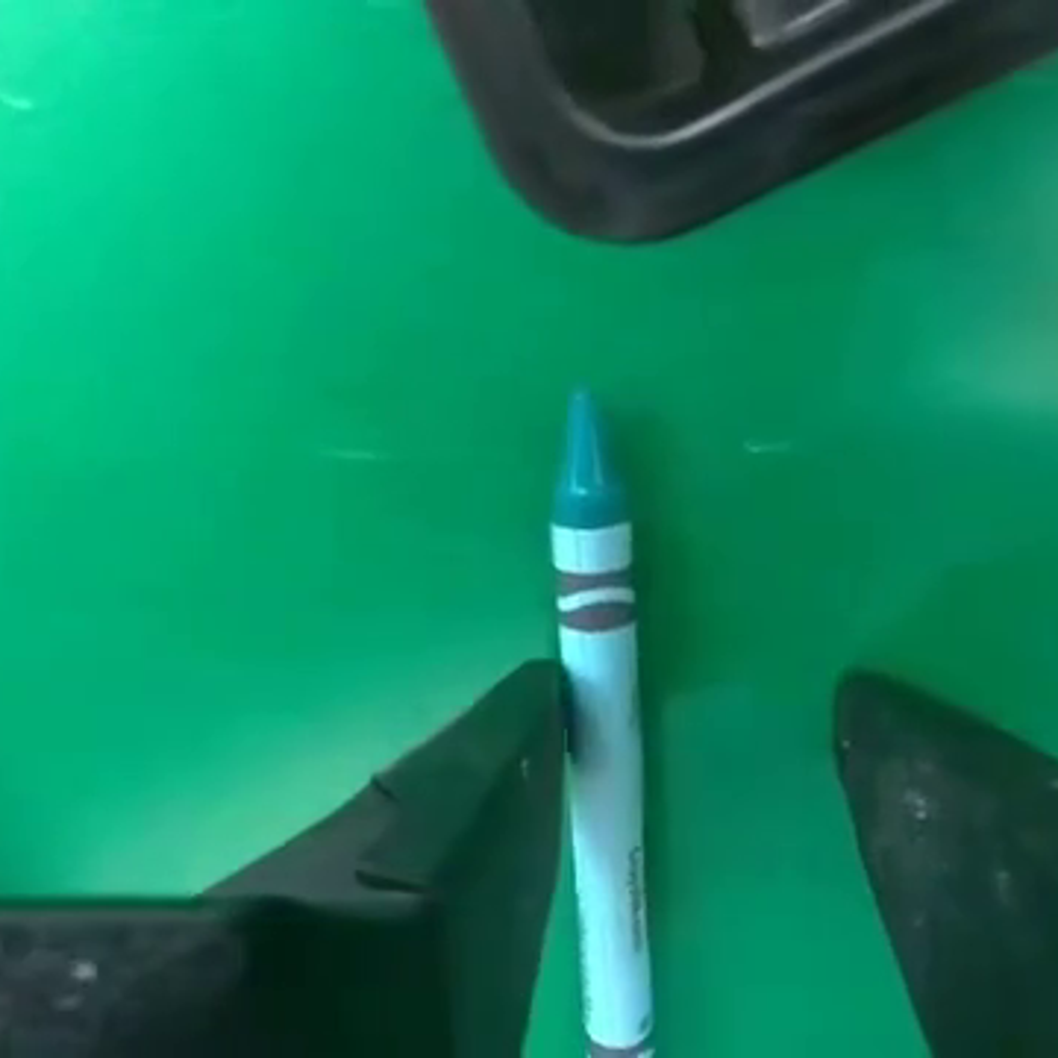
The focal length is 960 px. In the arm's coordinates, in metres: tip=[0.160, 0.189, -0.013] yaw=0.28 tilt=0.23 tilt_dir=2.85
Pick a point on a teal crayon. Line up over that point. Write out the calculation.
Teal crayon: at (598, 677)
Going straight down, the gripper lands at: (710, 703)
Error right in the image ≈ -0.010 m
Error up in the image ≈ 0.007 m
Image right, in the arm's axes = (cos(yaw), sin(yaw)) = (cos(0.28), sin(0.28)) = (0.961, 0.276)
Image up, in the arm's axes = (-sin(yaw), cos(yaw)) = (-0.276, 0.961)
Move = error right × image right + error up × image up = -0.010 × (0.961, 0.276) + 0.007 × (-0.276, 0.961) = (-0.012, 0.004) m
Goal = tip + move = (0.160, 0.189) + (-0.012, 0.004) = (0.148, 0.193) m
Distance to move = √((-0.012)² + 0.004²) = 0.013 m
Lined up before the move (within 0.02 m)? 0.013 < 0.02, so yes
